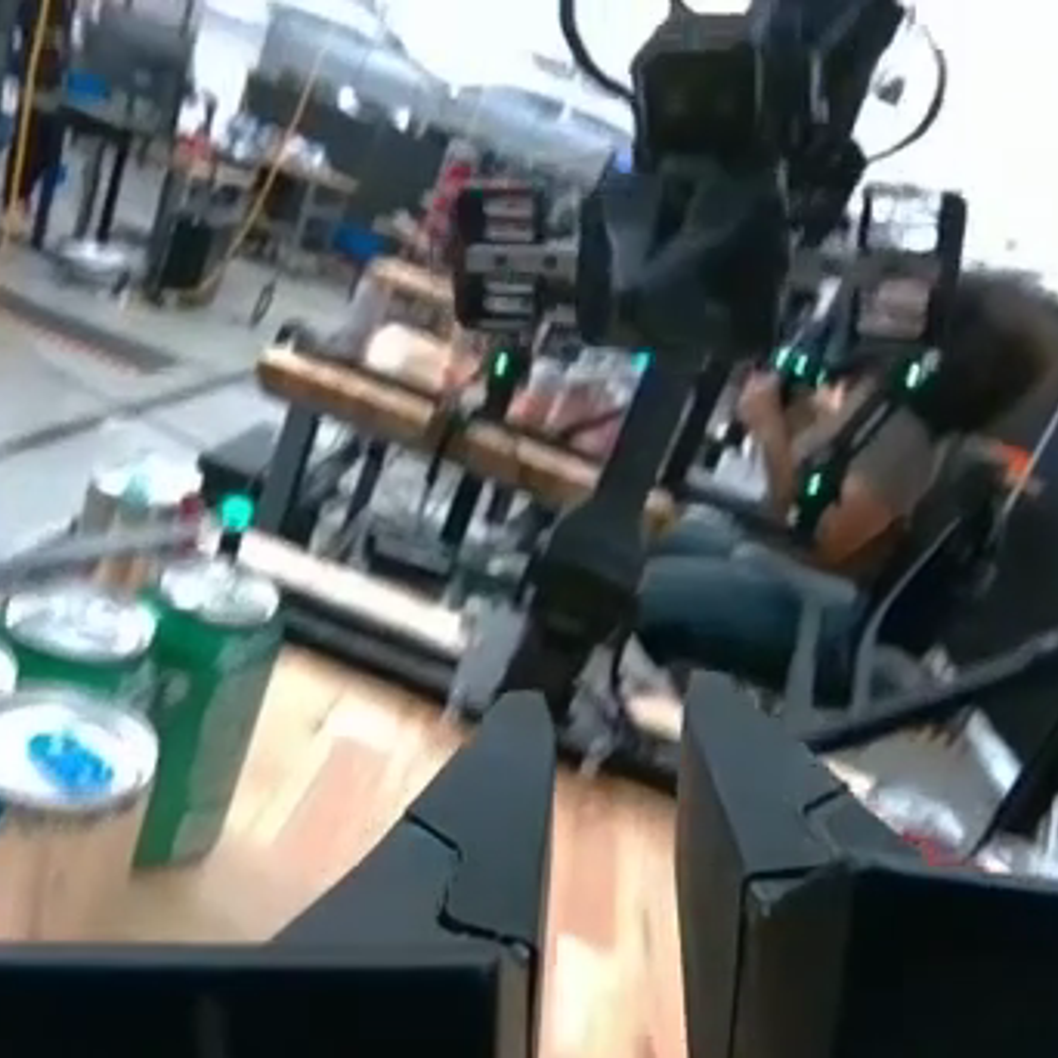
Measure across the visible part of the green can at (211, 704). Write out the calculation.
Actual size ≈ 13.4 cm
Endpoints: (200, 859), (222, 557)
Size in the image = √((222 − 200)² + (859 − 557)²) = 303 px
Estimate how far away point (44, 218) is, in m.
5.333
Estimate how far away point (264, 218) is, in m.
5.380
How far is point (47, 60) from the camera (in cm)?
502.6
